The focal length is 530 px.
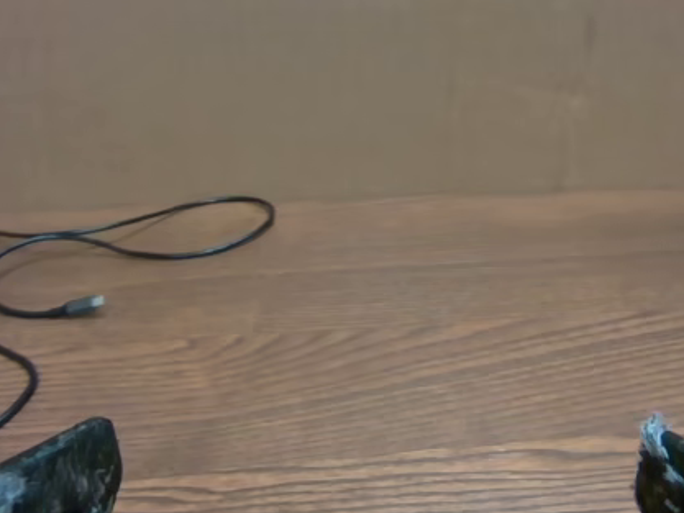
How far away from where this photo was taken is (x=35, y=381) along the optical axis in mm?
363

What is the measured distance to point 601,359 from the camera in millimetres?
363

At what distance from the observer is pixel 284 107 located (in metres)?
0.577

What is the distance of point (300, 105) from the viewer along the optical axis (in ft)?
1.892

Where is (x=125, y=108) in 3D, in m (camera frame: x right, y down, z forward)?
(-0.222, -0.153, 0.571)

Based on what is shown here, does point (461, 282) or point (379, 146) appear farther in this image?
point (379, 146)

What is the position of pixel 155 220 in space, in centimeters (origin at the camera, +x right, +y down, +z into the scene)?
(-19.6, -3.8, 58.1)

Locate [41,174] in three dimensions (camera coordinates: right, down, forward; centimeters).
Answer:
(-32.1, -8.8, 59.8)

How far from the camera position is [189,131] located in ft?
1.918

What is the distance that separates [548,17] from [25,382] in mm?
571

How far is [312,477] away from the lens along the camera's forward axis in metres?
0.288

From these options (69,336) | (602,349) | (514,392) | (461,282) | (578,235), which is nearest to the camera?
(514,392)

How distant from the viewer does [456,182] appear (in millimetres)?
627

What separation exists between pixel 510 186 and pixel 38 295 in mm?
501

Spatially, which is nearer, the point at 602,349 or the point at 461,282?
the point at 602,349

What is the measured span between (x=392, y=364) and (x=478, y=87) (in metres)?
0.354

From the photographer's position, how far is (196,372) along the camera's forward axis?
368 mm

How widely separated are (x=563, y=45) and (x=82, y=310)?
1.747 ft

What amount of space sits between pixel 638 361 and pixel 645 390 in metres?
0.031

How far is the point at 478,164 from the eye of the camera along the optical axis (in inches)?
24.35

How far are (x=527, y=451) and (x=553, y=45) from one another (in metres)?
0.447

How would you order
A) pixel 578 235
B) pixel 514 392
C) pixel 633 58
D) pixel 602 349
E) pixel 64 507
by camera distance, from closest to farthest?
pixel 64 507 → pixel 514 392 → pixel 602 349 → pixel 578 235 → pixel 633 58

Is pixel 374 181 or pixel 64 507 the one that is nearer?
pixel 64 507
